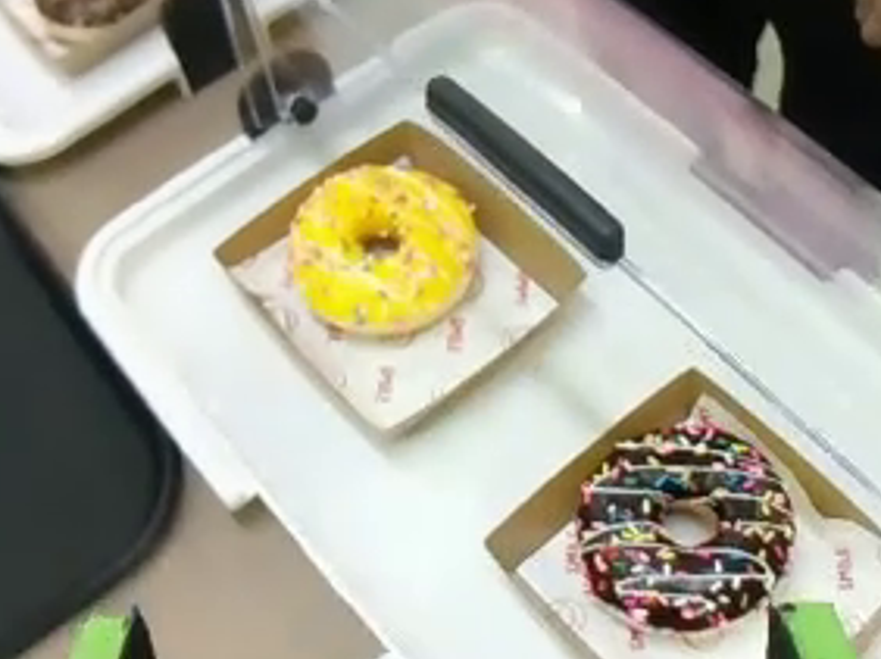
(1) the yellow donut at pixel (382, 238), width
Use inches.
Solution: 3.6 inches
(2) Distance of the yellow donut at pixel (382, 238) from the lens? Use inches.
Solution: 22.1 inches
